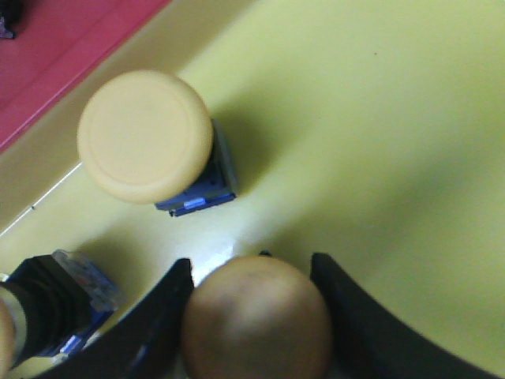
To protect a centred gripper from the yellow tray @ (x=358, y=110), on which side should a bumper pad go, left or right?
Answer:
right
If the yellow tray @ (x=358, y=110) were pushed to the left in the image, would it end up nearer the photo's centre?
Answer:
yes
